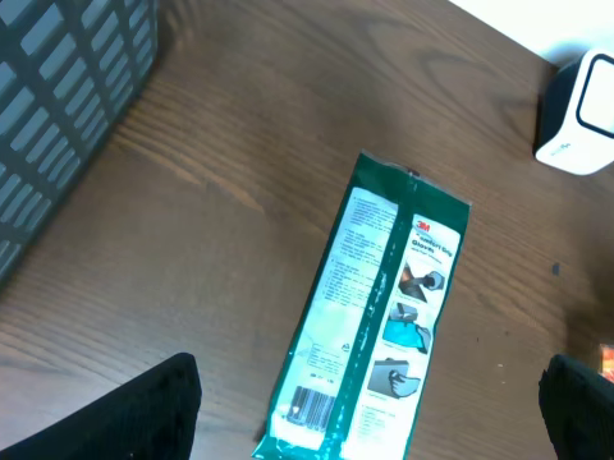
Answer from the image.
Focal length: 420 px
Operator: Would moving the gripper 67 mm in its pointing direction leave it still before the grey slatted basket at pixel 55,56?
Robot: Yes
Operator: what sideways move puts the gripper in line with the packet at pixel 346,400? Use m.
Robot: Left 0.019 m
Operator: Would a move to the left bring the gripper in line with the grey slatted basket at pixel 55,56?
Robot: Yes
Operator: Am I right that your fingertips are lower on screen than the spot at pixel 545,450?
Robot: No
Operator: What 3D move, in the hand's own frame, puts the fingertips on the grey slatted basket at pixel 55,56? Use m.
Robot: Left 0.158 m / up 0.060 m / forward 0.155 m
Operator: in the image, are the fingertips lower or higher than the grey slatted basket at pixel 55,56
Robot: Lower
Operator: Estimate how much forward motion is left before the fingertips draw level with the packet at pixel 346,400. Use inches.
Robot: ~7.7 in
